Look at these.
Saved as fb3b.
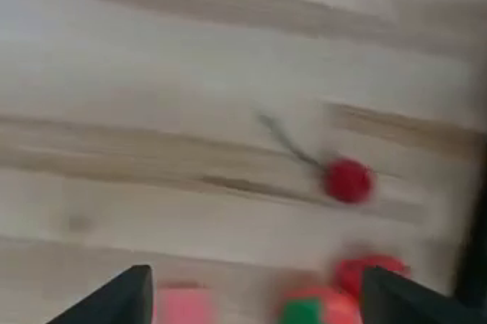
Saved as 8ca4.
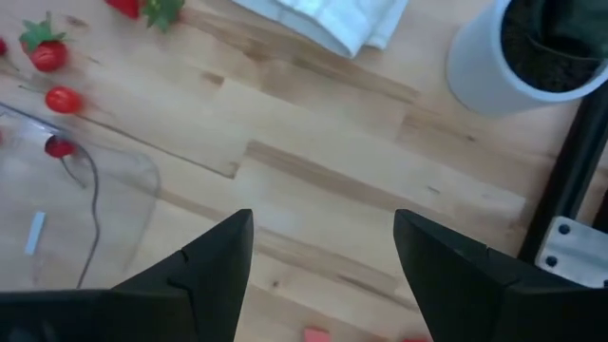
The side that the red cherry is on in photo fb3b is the right.
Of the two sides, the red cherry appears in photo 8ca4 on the left.
